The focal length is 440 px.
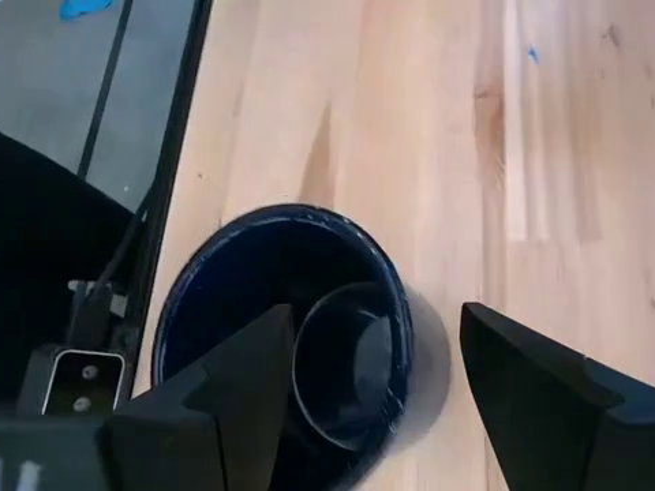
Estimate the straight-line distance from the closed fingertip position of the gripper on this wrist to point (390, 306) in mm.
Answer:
29

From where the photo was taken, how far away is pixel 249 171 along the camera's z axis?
0.988 feet

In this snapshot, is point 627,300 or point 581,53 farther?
point 581,53

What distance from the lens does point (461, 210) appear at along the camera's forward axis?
0.225 meters

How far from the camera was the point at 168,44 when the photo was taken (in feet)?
5.831

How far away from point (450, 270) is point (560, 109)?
9.7 cm

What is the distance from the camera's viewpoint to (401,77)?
265 mm

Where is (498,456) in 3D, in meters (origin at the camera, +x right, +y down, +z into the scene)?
(0.034, 0.042, 0.085)

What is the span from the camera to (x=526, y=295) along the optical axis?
7.83 inches

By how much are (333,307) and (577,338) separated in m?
0.116

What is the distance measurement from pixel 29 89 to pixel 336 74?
2503 millimetres

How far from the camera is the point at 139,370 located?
29.2 centimetres

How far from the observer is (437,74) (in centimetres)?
25.4

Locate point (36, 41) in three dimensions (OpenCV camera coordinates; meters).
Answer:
(-1.522, -1.066, 2.324)

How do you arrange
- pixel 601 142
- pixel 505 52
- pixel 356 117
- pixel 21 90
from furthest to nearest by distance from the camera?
1. pixel 21 90
2. pixel 356 117
3. pixel 505 52
4. pixel 601 142

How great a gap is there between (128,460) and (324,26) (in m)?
0.322

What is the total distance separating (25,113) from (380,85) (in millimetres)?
2454

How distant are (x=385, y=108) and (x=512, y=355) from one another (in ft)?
0.695

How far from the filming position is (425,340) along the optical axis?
21.4cm

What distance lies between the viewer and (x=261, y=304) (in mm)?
207

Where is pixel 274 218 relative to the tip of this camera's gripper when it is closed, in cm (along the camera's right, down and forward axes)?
(-3.3, -2.9, 5.7)

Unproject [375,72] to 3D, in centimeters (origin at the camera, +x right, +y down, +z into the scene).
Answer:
(3.1, -10.8, 27.5)

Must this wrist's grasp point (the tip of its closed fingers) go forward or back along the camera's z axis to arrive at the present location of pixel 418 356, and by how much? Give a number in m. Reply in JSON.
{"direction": "forward", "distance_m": 0.105}

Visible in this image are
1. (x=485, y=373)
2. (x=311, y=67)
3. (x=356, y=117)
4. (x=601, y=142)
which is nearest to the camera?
(x=485, y=373)

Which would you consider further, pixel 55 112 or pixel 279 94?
pixel 55 112

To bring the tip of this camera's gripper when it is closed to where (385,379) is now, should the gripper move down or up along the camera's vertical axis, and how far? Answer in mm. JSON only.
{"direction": "down", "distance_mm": 48}

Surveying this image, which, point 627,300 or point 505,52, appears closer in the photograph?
point 627,300
